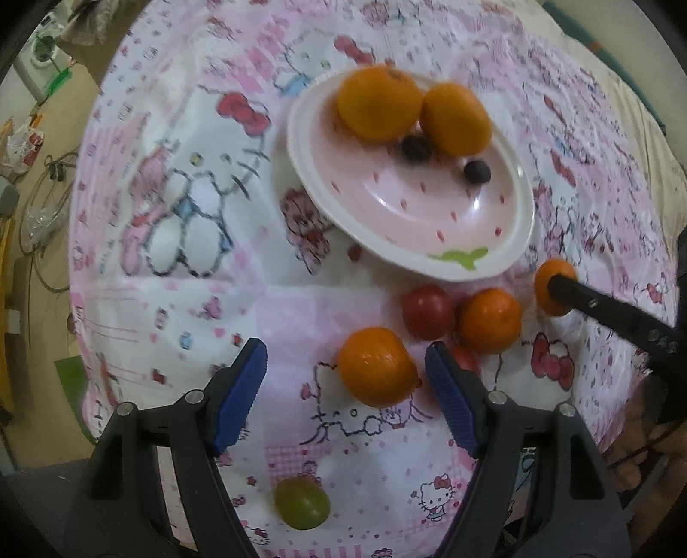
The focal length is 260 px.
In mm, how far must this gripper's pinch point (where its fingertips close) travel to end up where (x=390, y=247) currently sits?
56

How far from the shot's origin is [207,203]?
13.1cm

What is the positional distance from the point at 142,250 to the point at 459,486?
245 millimetres

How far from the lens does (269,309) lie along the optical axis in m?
0.138

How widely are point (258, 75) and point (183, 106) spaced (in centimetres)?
6.8

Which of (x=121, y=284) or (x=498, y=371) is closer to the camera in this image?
(x=121, y=284)

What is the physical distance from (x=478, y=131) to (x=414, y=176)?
0.063 meters

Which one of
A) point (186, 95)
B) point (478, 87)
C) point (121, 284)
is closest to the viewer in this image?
point (121, 284)

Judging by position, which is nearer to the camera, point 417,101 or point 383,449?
point 383,449

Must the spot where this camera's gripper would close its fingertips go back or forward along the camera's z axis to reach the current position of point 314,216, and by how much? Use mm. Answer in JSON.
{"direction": "forward", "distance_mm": 25}

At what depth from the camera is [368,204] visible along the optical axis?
0.545 feet

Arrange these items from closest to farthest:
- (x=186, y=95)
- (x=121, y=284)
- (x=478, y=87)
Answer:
1. (x=121, y=284)
2. (x=186, y=95)
3. (x=478, y=87)

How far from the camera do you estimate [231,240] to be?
13.5 centimetres

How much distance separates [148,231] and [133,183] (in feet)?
0.151

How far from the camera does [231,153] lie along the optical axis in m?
0.139

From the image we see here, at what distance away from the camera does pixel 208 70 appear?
13.8 cm

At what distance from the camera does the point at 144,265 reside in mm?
116

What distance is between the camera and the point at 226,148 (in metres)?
0.138

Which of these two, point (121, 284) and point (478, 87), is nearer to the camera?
point (121, 284)

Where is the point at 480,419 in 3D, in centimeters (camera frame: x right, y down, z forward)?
(4.1, 4.3, 6.3)

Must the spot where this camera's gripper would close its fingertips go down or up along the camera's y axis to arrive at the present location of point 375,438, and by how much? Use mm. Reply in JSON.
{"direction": "down", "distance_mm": 60}

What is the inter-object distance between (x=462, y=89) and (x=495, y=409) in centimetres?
20.7

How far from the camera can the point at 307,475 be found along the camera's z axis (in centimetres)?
11.8

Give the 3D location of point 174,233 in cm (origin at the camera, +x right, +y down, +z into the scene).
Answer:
(-9.3, -2.3, 12.2)

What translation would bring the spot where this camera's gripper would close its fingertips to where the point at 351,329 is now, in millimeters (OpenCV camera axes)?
(4, -5, 17)

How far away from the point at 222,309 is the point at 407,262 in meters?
0.101

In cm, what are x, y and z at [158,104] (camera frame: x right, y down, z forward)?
(-15.0, -13.7, 13.9)
